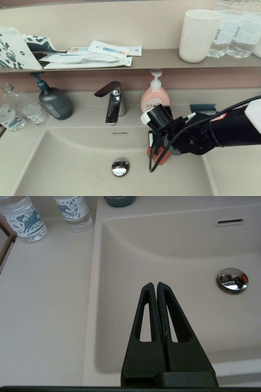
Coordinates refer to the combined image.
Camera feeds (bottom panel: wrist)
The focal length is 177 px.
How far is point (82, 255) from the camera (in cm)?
39.7
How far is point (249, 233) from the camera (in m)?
0.347
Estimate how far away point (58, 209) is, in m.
0.439
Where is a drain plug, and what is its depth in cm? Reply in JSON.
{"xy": [232, 280], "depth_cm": 33.5}
